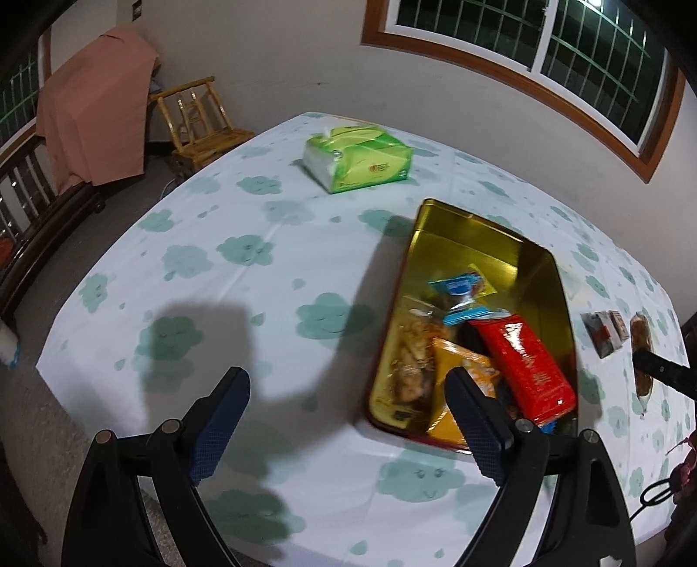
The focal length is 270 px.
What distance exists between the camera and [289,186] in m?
0.335

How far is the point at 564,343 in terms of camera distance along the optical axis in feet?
0.613

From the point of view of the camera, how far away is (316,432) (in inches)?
6.69

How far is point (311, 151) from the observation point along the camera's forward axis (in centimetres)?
32.5

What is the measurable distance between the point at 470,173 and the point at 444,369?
1.393ft

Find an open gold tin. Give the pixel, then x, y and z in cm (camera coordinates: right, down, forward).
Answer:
(462, 244), at (13.6, -6.2, 29.3)

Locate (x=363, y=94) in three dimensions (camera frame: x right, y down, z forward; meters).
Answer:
(0.071, -0.921, 0.974)

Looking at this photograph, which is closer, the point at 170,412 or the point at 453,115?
the point at 170,412

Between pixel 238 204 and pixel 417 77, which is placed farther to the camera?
pixel 417 77

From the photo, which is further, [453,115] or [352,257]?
[453,115]

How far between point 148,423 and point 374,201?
1.127 ft

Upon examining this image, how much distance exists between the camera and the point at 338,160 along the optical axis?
306 millimetres

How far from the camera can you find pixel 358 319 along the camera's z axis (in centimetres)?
22.8

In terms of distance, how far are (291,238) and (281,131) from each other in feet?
1.117

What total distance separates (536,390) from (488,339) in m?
0.058

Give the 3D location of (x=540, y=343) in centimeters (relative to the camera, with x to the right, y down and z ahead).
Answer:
(16.2, 3.9, 18.0)

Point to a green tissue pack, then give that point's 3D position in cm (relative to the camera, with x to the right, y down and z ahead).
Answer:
(359, 157), at (1.5, -17.9, 31.4)

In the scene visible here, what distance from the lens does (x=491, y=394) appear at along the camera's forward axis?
161 millimetres

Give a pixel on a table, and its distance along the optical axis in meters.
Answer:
(269,244), 0.268 meters

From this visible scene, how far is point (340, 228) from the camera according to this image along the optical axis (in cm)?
29.3
